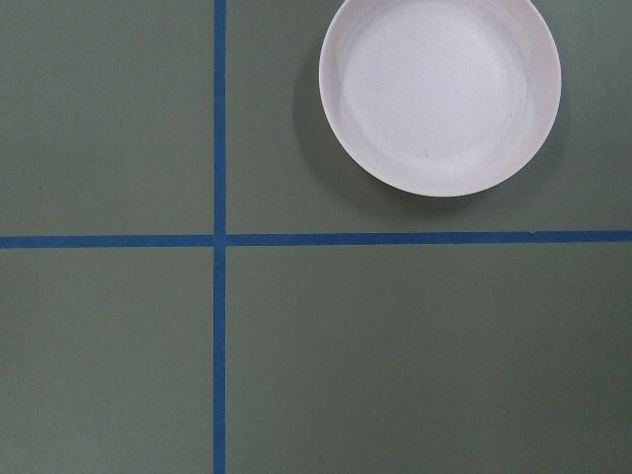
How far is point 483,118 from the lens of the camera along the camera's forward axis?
1.298 feet

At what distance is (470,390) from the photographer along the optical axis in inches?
15.38

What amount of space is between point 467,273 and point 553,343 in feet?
0.31

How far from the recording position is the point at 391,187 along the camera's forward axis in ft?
1.30

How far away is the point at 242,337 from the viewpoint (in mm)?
388

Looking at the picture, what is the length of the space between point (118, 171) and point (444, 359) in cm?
32.2

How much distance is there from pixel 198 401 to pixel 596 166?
1.309 feet

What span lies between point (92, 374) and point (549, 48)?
0.47 meters

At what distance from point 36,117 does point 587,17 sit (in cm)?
49.2

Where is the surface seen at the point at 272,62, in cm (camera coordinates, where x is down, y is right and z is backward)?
(-15.4, -3.8, -39.9)

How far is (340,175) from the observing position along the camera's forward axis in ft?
1.30

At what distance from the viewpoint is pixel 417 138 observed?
393mm

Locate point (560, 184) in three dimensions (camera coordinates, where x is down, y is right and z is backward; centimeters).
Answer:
(-4.8, 21.3, -40.0)

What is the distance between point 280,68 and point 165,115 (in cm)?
10.8

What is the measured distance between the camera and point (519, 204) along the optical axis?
398 millimetres

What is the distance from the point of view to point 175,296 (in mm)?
388

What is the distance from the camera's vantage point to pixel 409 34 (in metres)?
0.40

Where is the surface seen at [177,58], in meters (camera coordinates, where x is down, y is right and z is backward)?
(-0.156, -0.120, -0.398)
